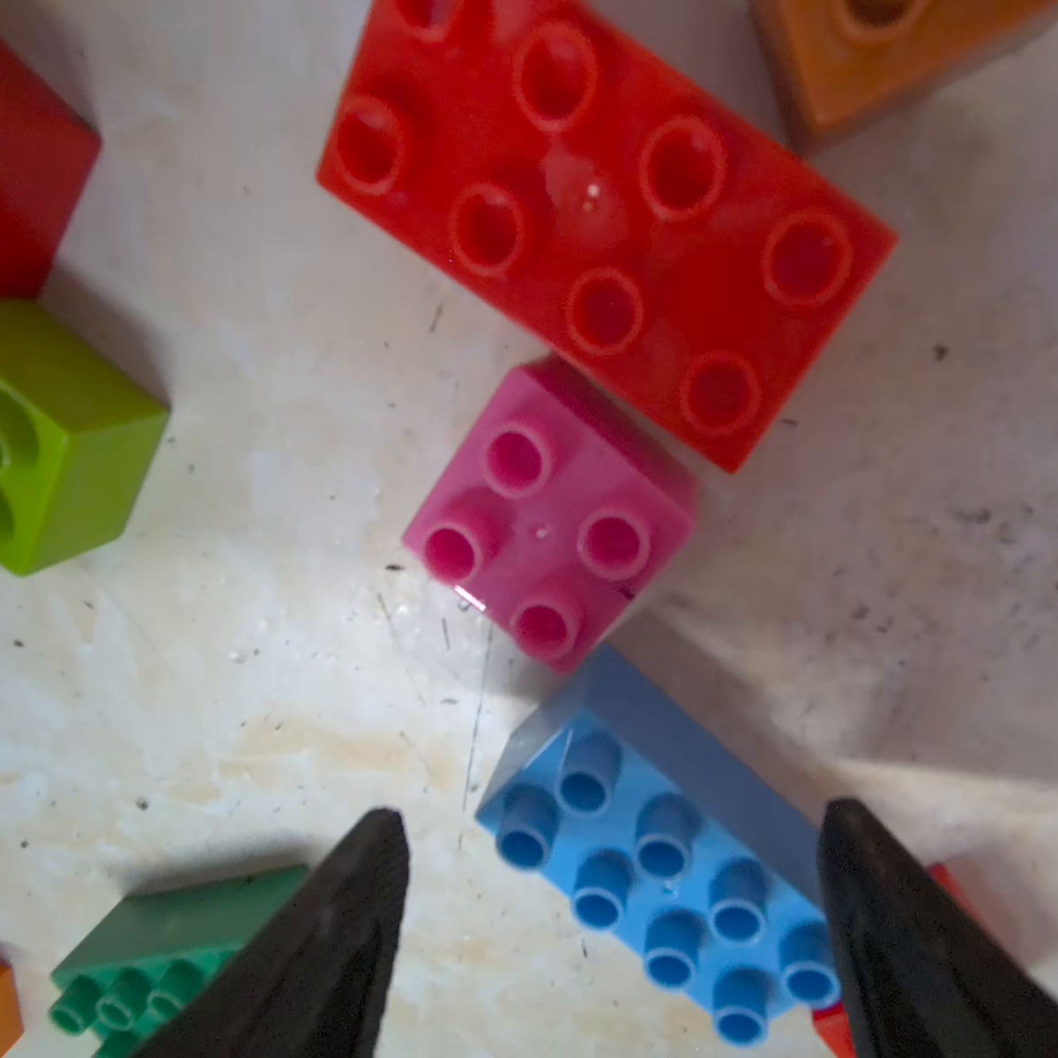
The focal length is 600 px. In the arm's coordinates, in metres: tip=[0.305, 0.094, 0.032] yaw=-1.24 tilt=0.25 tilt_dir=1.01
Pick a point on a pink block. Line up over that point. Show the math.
Pink block: pixel (551, 512)
Going straight down, the gripper lands at: (612, 840)
Error right in the image ≈ -0.008 m
Error up in the image ≈ 0.054 m
Image right, in the arm's axes = (cos(yaw), sin(yaw)) = (cos(-1.24), sin(-1.24)) = (0.325, -0.946)
Image up, in the arm's axes = (-sin(yaw), cos(yaw)) = (0.946, 0.325)
Move = error right × image right + error up × image up = -0.008 × (0.325, -0.946) + 0.054 × (0.946, 0.325) = (0.048, 0.025) m
Target = tip + move = (0.305, 0.094) + (0.048, 0.025) = (0.353, 0.119) m
Length of the move = √(0.048² + 0.025²) = 0.054 m
Lined up to begin with (within 0.02 m)? 0.054 ≥ 0.02, so no
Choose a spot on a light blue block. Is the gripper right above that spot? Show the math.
Light blue block: pixel (660, 878)
Going straight down, the gripper lands at: (612, 840)
Error right in the image ≈ 0.009 m
Error up in the image ≈ -0.002 m
Image right, in the arm's axes = (cos(yaw), sin(yaw)) = (cos(-1.24), sin(-1.24)) = (0.325, -0.946)
Image up, in the arm's axes = (-sin(yaw), cos(yaw)) = (0.946, 0.325)
Move = error right × image right + error up × image up = 0.009 × (0.325, -0.946) + (-0.002) × (0.946, 0.325) = (0.001, -0.009) m
Target = tip + move = (0.305, 0.094) + (0.001, -0.009) = (0.306, 0.085) m
Length of the move = √(0.001² + (-0.009)²) = 0.009 m
Lined up (within 0.02 m)? 0.009 < 0.02, so yes
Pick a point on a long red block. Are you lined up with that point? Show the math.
Long red block: pixel (606, 212)
Going straight down, the gripper lands at: (612, 840)
Error right in the image ≈ 0.000 m
Error up in the image ≈ 0.088 m
Image right, in the arm's axes = (cos(yaw), sin(yaw)) = (cos(-1.24), sin(-1.24)) = (0.325, -0.946)
Image up, in the arm's axes = (-sin(yaw), cos(yaw)) = (0.946, 0.325)
Move = error right × image right + error up × image up = 0.000 × (0.325, -0.946) + 0.088 × (0.946, 0.325) = (0.083, 0.029) m
Target = tip + move = (0.305, 0.094) + (0.083, 0.029) = (0.388, 0.123) m
Length of the move = √(0.083² + 0.029²) = 0.088 m
Lined up (within 0.02 m)? 0.088 ≥ 0.02, so no
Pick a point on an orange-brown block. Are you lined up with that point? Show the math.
Orange-brown block: pixel (882, 55)
Going straight down, the gripper lands at: (612, 840)
Error right in the image ≈ 0.028 m
Error up in the image ≈ 0.101 m
Image right, in the arm's axes = (cos(yaw), sin(yaw)) = (cos(-1.24), sin(-1.24)) = (0.325, -0.946)
Image up, in the arm's axes = (-sin(yaw), cos(yaw)) = (0.946, 0.325)
Move = error right × image right + error up × image up = 0.028 × (0.325, -0.946) + 0.101 × (0.946, 0.325) = (0.105, 0.006) m
Target = tip + move = (0.305, 0.094) + (0.105, 0.006) = (0.410, 0.100) m
Length of the move = √(0.105² + 0.006²) = 0.105 m
Lined up (within 0.02 m)? 0.105 ≥ 0.02, so no
